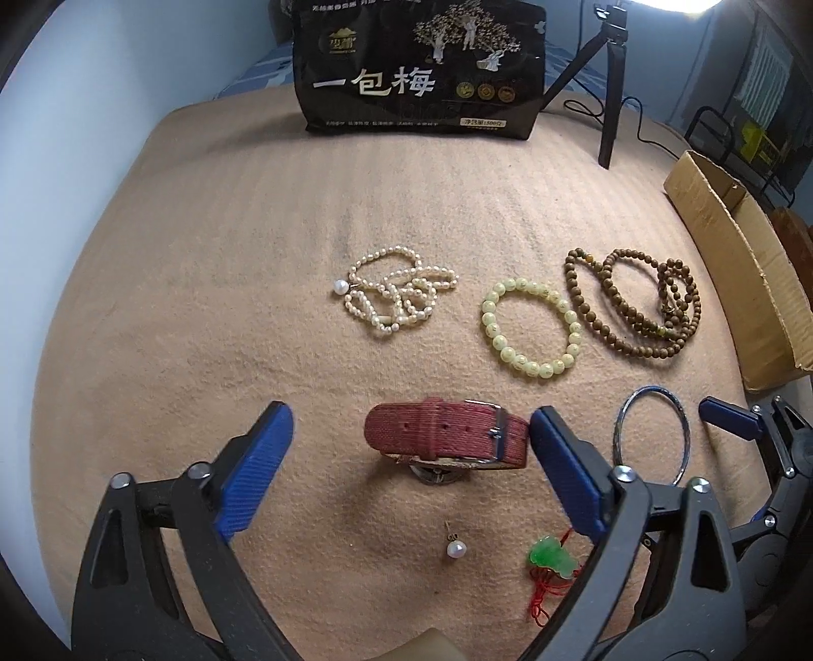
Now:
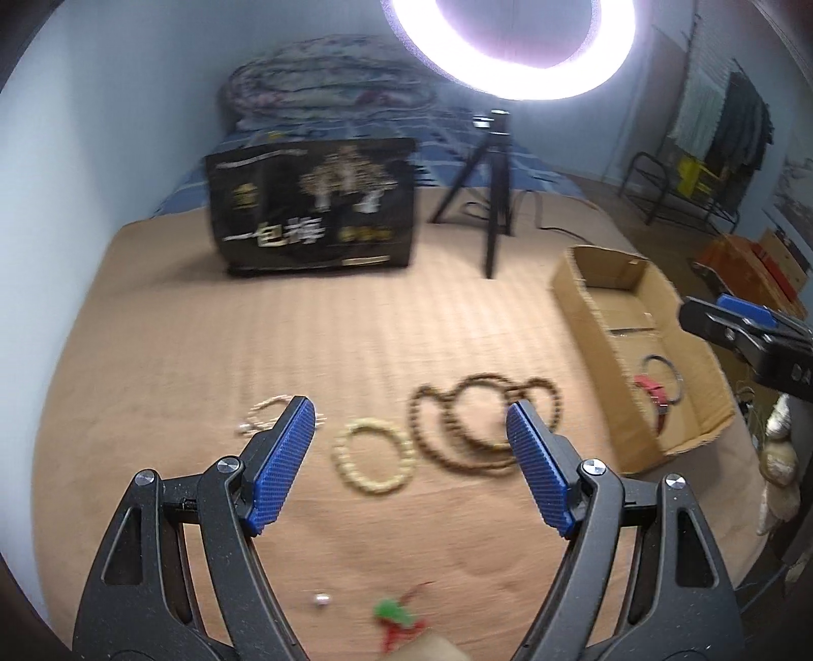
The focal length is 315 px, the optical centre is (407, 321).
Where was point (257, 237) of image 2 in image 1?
[354, 84]
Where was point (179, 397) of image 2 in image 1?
[240, 258]
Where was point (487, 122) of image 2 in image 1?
[605, 14]
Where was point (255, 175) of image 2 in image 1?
[355, 20]
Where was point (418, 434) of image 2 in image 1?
[580, 305]
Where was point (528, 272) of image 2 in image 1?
[641, 171]
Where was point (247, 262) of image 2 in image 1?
[336, 116]
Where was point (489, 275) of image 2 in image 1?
[607, 164]
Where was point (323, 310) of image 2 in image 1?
[440, 164]
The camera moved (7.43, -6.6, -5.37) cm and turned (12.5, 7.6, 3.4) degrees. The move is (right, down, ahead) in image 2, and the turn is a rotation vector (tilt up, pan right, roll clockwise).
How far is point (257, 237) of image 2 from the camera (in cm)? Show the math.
Same point in image 1: (354, 84)
Lens distortion: too large to triangulate
Depth ≈ 31.0 cm
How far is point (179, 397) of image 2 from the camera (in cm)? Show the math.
Same point in image 1: (240, 258)
Lens distortion: too large to triangulate
Depth ≈ 23.0 cm
